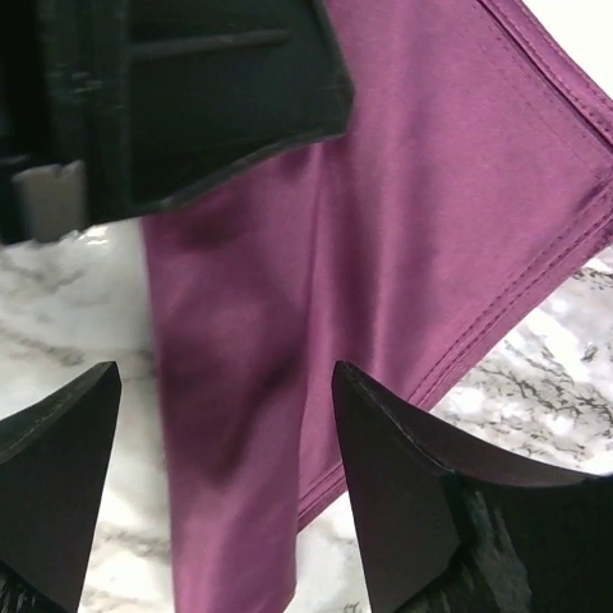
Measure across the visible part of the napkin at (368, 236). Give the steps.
Actual size ~ 17.8 cm
Opposite edges: (166, 454), (552, 39)
Size in the image = sqrt((552 - 166)**2 + (454 - 39)**2) = 567 px
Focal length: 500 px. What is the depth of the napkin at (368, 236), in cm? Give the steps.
Depth = focal length * actual size / size in the image = 500 * 17.8 / 567 = 15.7 cm
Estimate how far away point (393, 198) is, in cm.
15.7
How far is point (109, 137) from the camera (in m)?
0.064
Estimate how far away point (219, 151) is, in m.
0.094
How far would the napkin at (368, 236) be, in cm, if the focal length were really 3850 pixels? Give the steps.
Depth = focal length * actual size / size in the image = 3850 * 17.8 / 567 = 120.9 cm
